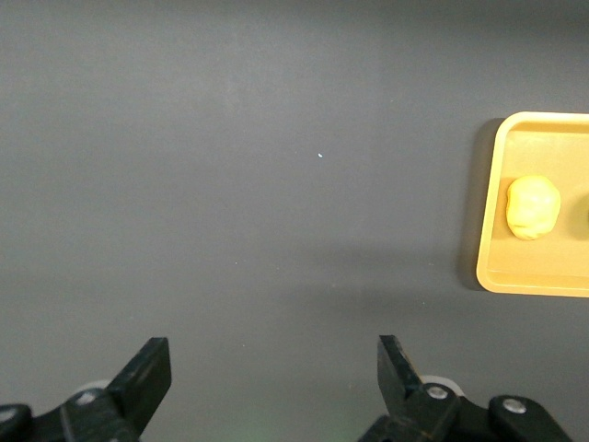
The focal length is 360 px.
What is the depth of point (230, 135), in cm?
53.6
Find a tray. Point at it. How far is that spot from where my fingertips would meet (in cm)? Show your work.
Where the fingertips would meet: at (275, 359), depth ≈ 16.4 cm
Tray: at (537, 143), depth ≈ 51.4 cm
Ahead = object depth - fingertip depth = 51.4 - 16.4 = 35.0 cm
Right of the fingertips ≈ 35.9 cm
Down from the fingertips ≈ -18.1 cm
Total distance = sqrt(ahead^2 + right^2 + down^2) = sqrt(35.0^2 + 35.9^2 + (-18.1)^2) = 53.3 cm
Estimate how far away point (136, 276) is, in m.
0.588
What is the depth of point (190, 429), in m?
0.645
